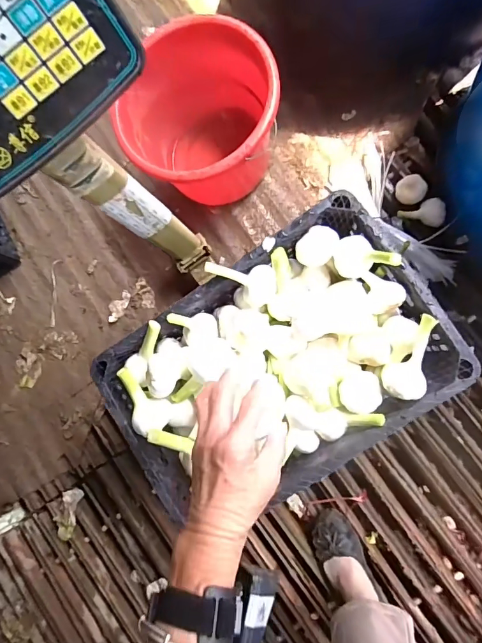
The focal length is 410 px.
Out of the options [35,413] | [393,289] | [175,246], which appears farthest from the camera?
[35,413]

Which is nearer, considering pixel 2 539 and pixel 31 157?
pixel 31 157

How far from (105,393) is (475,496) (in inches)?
29.52

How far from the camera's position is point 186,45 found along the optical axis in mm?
705

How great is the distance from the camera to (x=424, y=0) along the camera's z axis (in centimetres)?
80.5

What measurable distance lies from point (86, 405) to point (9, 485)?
28.0 cm

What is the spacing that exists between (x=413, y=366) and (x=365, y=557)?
1.634 ft

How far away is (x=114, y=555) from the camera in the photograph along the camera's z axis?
0.930 metres

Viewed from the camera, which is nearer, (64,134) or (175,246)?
(64,134)

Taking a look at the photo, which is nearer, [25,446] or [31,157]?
[31,157]

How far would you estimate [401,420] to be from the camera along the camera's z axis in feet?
1.646

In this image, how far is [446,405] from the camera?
822 mm

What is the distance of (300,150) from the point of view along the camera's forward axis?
90.5 centimetres

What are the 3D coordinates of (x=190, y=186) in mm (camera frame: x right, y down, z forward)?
(-107, -290, 873)

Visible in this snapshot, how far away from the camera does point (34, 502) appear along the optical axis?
0.946 meters

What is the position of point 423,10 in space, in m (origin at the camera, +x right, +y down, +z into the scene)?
(0.365, -0.624, 0.816)

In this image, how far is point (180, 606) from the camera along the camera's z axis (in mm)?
301

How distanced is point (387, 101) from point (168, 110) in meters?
0.471

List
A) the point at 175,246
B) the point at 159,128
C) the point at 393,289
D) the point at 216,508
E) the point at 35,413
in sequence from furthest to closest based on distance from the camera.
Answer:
the point at 35,413 > the point at 159,128 > the point at 175,246 > the point at 393,289 > the point at 216,508

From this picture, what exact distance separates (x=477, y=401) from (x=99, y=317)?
2.768 feet

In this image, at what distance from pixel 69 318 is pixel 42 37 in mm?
751

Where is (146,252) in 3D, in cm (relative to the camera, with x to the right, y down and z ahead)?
(-21.7, -15.7, 93.2)

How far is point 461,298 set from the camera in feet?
2.744
